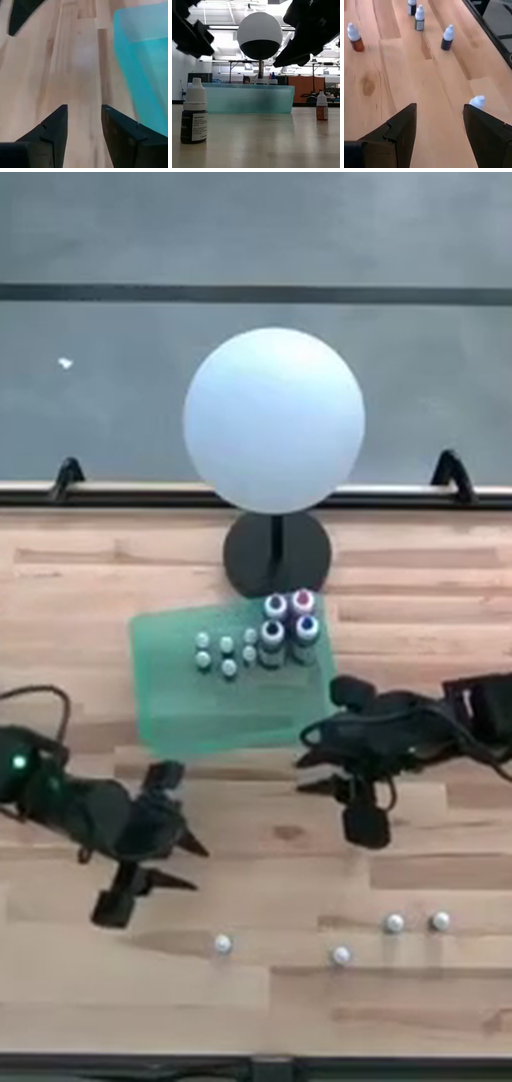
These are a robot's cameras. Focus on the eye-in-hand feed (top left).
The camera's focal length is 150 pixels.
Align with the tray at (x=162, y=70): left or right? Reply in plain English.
With respect to the fingers, the tray at (x=162, y=70) is located on the right.
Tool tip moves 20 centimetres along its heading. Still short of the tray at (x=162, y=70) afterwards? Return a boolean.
False
